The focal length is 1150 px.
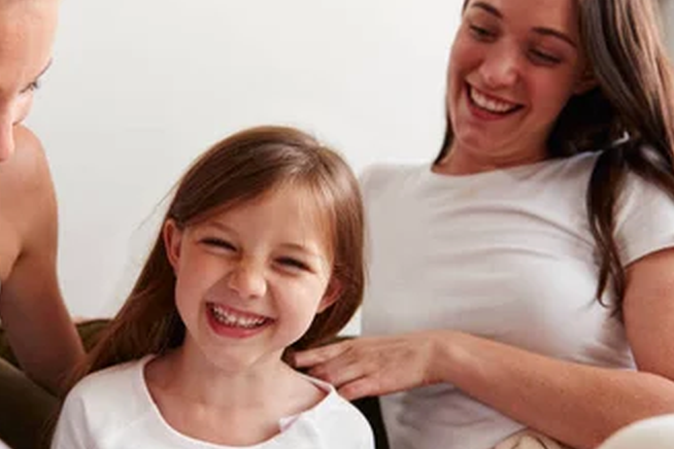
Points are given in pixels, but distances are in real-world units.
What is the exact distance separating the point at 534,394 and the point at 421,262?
0.74 ft

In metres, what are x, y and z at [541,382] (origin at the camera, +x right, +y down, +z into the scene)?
(0.20, 0.16, 1.18)

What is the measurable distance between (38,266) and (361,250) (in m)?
0.35

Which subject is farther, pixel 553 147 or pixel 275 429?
pixel 553 147

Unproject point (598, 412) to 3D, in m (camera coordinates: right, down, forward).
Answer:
(0.26, 0.19, 1.17)

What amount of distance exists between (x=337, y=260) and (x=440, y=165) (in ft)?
0.91

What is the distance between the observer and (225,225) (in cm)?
114

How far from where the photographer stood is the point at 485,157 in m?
1.38

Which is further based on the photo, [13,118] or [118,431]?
[118,431]

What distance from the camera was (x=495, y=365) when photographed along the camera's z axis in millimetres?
1184

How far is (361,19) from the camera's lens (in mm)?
1852

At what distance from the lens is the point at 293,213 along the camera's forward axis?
1143 mm

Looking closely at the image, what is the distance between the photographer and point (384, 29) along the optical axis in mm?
1863

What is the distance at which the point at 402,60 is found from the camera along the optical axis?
1.87m

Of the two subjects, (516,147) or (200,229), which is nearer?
(200,229)

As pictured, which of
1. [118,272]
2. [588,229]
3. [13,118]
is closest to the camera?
[13,118]

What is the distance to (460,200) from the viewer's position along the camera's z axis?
1347 millimetres

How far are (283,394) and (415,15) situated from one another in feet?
2.91

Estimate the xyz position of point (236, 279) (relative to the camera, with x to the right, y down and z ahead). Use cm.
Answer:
(-10, 5, 110)

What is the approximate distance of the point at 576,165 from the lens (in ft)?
4.46

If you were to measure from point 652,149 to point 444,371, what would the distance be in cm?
37

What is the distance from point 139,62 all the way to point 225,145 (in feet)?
1.90

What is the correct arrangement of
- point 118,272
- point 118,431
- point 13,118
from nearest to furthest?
point 13,118, point 118,431, point 118,272
